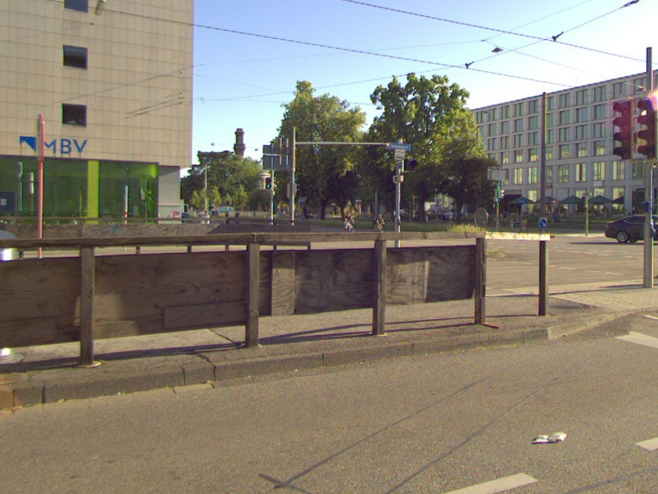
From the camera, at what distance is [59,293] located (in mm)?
5191

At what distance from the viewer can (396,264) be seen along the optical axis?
665cm

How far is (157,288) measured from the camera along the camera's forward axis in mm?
5529

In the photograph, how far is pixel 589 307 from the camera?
8393mm

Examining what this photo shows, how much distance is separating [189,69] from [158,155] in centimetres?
581

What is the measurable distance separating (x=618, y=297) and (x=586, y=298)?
54 centimetres

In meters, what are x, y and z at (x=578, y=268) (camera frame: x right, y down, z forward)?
(6.17, 0.51, 14.48)

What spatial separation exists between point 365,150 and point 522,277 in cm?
5864

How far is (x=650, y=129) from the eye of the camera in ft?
34.0

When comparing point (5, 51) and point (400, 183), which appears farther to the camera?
point (400, 183)

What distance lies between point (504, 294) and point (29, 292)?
6937mm

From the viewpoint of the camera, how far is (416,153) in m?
62.8

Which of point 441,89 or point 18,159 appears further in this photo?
point 441,89

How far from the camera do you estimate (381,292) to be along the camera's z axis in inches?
259

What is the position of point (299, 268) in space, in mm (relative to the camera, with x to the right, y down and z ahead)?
(-283, 196, 6102)

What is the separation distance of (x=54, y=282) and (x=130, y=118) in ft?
115

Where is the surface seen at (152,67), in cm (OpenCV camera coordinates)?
(-1106, -1092, 3836)

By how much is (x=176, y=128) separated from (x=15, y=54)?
31.3ft

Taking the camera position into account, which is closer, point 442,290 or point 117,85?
point 442,290

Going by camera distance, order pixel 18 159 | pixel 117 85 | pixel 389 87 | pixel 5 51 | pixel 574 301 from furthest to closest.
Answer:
pixel 389 87 → pixel 117 85 → pixel 5 51 → pixel 18 159 → pixel 574 301

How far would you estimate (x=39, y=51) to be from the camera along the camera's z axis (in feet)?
117

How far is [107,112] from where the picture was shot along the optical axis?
123ft

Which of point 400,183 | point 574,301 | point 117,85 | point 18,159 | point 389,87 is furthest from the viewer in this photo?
point 400,183
